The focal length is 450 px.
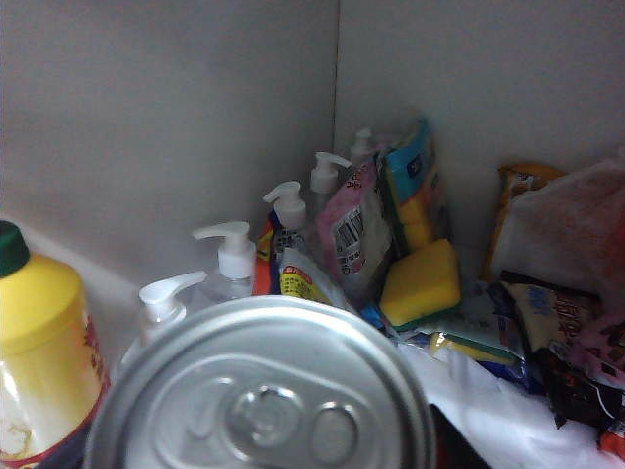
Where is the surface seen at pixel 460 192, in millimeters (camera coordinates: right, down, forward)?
(177, -51, 534)

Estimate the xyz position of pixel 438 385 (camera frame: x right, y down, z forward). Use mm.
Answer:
(99, 118, 351)

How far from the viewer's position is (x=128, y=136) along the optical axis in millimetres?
281

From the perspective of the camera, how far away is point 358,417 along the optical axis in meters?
0.081

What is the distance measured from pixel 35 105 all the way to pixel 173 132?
0.327 ft

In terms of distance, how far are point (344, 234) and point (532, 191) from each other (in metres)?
0.207

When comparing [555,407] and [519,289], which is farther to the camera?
[519,289]

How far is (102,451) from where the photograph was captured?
0.247 ft

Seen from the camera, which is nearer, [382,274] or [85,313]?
[85,313]

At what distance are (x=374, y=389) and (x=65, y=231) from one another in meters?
0.230

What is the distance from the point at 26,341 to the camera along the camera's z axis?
0.190m

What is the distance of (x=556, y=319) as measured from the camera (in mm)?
381

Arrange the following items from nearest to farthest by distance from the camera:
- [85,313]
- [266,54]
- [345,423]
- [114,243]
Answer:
[345,423] < [85,313] < [114,243] < [266,54]

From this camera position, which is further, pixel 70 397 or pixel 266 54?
pixel 266 54

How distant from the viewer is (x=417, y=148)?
1.548 feet

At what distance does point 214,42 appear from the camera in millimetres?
335

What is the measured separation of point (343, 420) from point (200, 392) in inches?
1.00

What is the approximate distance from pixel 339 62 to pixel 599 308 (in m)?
0.378

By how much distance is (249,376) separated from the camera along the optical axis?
8.1cm

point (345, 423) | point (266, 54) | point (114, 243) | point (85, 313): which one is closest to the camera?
point (345, 423)

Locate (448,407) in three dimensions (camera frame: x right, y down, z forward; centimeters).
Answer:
(10.3, 13.1, 34.0)

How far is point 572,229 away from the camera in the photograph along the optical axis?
0.424m

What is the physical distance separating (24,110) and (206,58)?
0.144 metres
